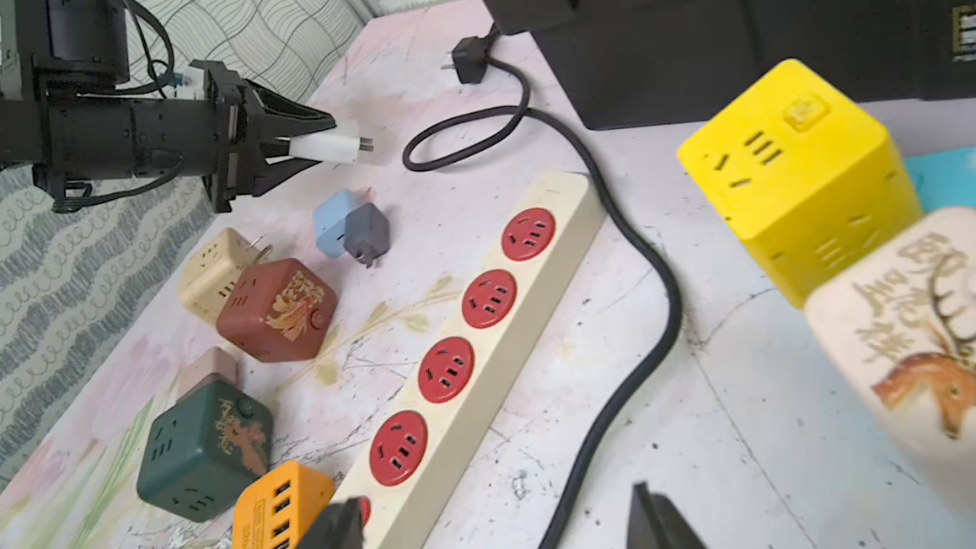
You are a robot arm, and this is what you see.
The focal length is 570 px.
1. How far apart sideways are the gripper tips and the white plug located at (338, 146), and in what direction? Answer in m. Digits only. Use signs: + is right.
-0.137
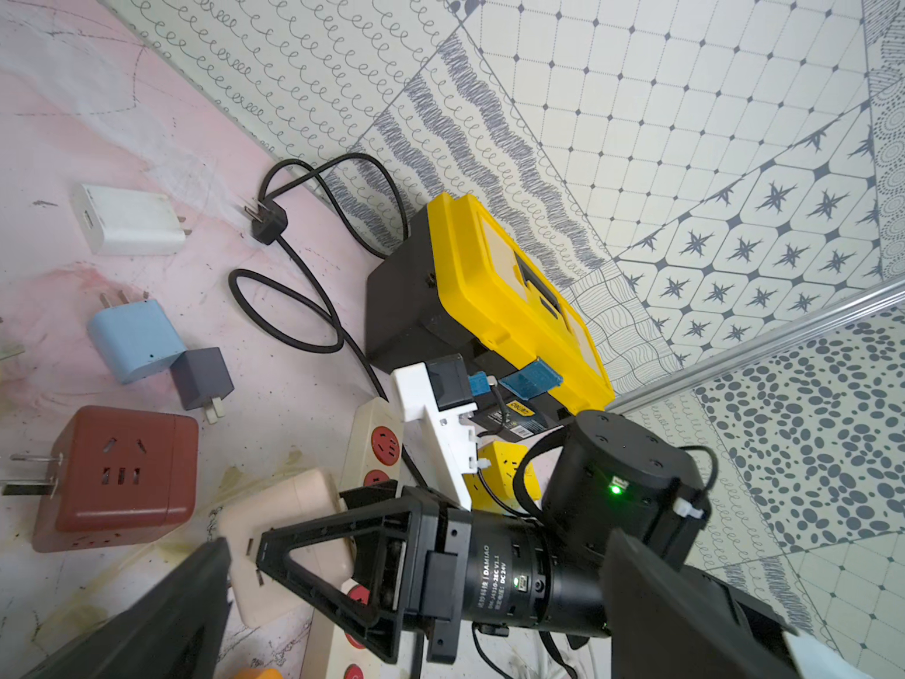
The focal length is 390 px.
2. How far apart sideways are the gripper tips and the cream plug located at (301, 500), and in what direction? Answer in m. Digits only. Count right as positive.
-0.065
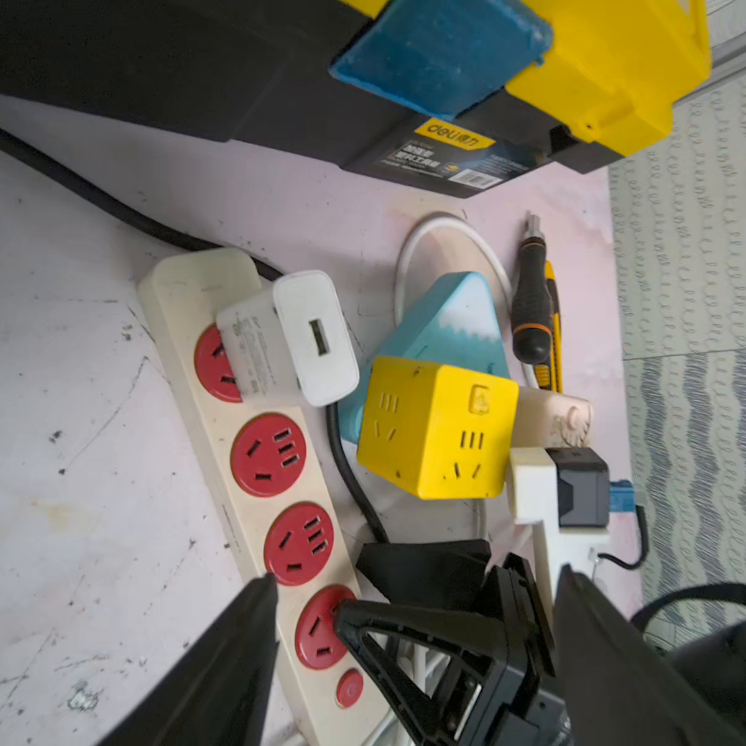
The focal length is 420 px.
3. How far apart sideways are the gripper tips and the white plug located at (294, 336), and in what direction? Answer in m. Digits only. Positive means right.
-0.044
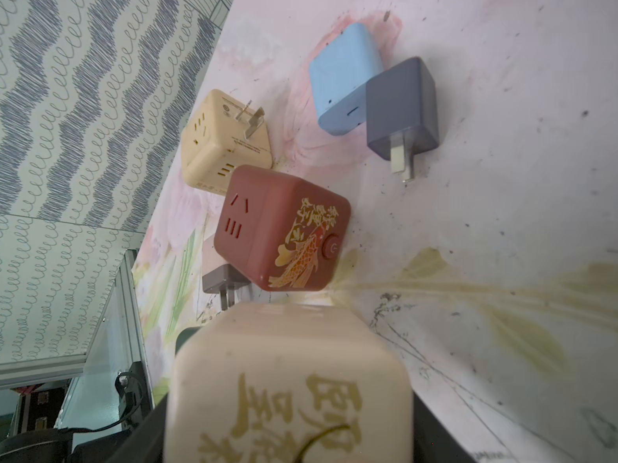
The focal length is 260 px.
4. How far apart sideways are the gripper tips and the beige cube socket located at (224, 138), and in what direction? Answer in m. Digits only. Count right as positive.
-0.045
